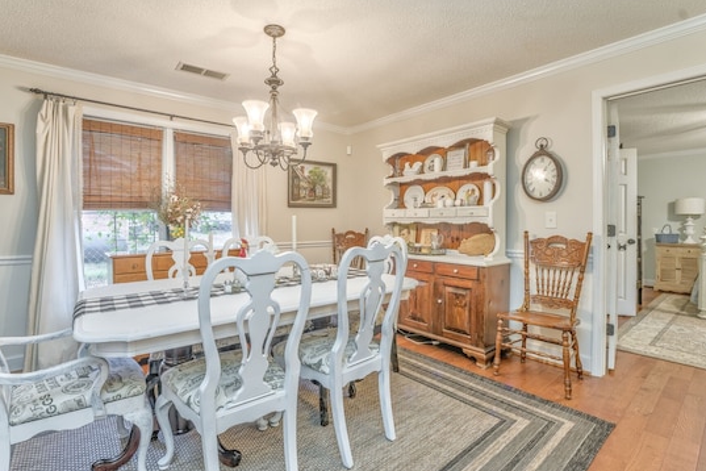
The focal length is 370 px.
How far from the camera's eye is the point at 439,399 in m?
2.52

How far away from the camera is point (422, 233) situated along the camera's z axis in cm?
423

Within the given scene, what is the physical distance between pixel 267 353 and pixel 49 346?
7.99 feet

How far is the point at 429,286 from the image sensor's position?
3492mm

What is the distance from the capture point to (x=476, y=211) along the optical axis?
3.38 m

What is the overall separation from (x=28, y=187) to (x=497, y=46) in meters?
3.88

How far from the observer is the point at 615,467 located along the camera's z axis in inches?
72.5

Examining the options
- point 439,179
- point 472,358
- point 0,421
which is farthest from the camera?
point 439,179

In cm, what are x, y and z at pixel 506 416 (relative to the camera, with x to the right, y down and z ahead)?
(94, 110, 231)

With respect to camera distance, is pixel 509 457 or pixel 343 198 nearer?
pixel 509 457

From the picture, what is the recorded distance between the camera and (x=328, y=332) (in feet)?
7.71

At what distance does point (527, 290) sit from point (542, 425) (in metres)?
1.16

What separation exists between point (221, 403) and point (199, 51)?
2.51m

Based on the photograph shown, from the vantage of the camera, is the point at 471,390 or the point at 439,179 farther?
the point at 439,179

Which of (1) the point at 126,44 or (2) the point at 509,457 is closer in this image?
(2) the point at 509,457

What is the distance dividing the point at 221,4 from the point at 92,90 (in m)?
1.88

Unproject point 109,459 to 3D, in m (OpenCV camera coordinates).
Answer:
(-1.16, 1.07, 1.78)

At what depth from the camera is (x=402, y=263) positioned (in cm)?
197

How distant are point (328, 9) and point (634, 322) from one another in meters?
4.64

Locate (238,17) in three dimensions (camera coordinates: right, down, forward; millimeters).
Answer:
(-725, -1379, 2282)

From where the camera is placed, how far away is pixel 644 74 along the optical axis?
2.61 meters

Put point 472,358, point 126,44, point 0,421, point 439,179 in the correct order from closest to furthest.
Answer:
point 0,421, point 126,44, point 472,358, point 439,179

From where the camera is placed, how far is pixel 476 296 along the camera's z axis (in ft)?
10.3
